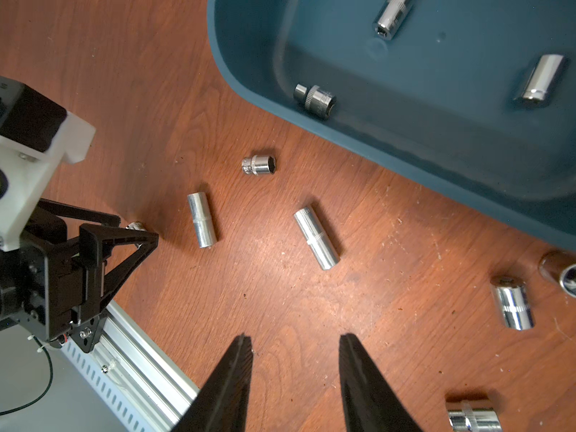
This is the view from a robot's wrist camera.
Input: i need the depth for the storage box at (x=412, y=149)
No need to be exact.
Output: 16 centimeters
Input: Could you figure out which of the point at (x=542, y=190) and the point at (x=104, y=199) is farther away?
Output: The point at (x=104, y=199)
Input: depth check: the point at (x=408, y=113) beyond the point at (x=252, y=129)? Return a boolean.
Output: False
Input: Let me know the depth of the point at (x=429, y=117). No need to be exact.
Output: 15 centimeters
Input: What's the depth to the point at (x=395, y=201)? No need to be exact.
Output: 17 centimeters
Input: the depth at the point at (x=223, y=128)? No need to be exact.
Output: 22 centimeters
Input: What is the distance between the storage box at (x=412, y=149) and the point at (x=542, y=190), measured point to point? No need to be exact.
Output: 8 centimeters
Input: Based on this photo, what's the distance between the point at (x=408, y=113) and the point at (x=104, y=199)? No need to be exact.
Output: 33 centimeters
